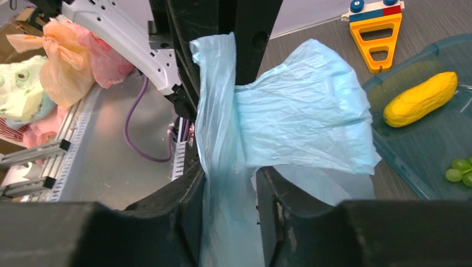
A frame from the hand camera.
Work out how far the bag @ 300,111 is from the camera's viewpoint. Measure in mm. 96 mm
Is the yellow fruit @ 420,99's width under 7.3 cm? yes
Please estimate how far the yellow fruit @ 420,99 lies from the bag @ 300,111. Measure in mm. 386 mm
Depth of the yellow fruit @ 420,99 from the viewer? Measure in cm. 37.4 cm
